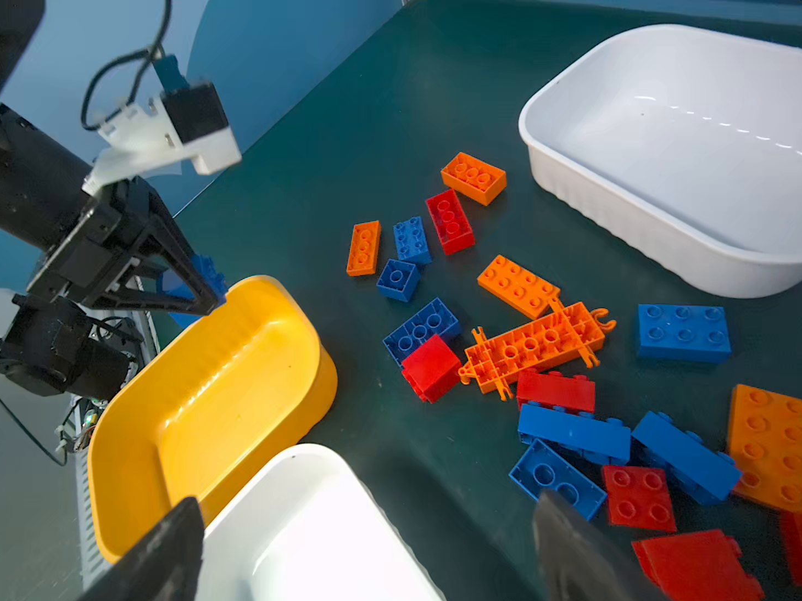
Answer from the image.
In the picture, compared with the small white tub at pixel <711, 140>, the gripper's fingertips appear lower.
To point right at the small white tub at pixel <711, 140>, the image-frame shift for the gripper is up.
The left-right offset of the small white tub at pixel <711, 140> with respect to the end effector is 12.5 inches right.
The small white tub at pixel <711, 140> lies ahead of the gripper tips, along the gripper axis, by 11.4 inches.
